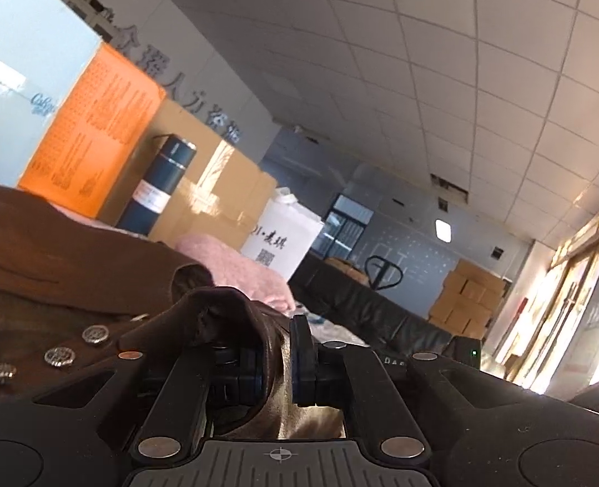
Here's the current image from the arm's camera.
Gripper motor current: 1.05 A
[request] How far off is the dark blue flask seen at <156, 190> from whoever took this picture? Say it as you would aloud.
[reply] seventy-two centimetres
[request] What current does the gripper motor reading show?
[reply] 1.05 A
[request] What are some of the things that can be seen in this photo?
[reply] A brown garment, a dark cylindrical container, several boxes, a pink cloth and a black gripper are in view.
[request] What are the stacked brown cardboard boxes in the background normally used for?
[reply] Storing or shipping goods
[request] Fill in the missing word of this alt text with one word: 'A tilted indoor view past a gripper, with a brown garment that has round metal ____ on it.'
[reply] Buttons
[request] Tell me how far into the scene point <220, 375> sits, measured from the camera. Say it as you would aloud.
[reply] ten centimetres
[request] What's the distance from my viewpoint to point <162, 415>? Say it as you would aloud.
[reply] seven centimetres
